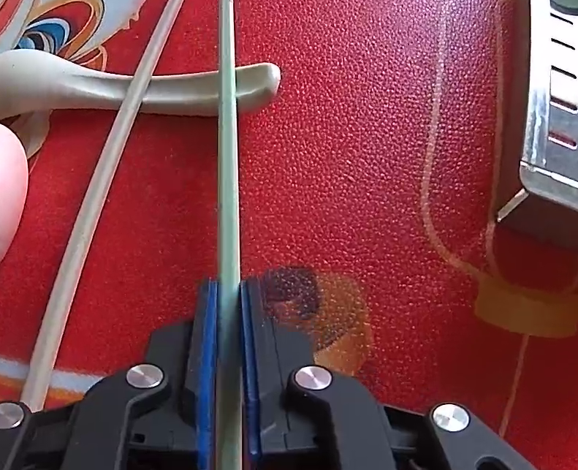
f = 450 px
Input: Depth of point [102, 444] from the viewer?
1) 64 millimetres 2) 29 millimetres 3) 140 millimetres 4) 305 millimetres
Output: 1) 64 millimetres
Input: Depth of point [374, 231] from the viewer?
1) 80 millimetres 2) 26 millimetres 3) 139 millimetres 4) 45 millimetres
Output: 3) 139 millimetres
Input: Depth of point [560, 110] from the viewer?
1) 275 millimetres 2) 77 millimetres 3) 41 millimetres 4) 146 millimetres
Output: 4) 146 millimetres
Input: Depth of point [256, 9] from the viewer?
1) 168 millimetres 2) 341 millimetres 3) 691 millimetres
Output: 1) 168 millimetres
Input: Depth of point [339, 392] from the viewer?
1) 82 millimetres 2) 338 millimetres 3) 167 millimetres 4) 685 millimetres
Output: 1) 82 millimetres
Input: Depth of point [375, 274] from the viewer?
1) 135 millimetres 2) 66 millimetres
Output: 1) 135 millimetres
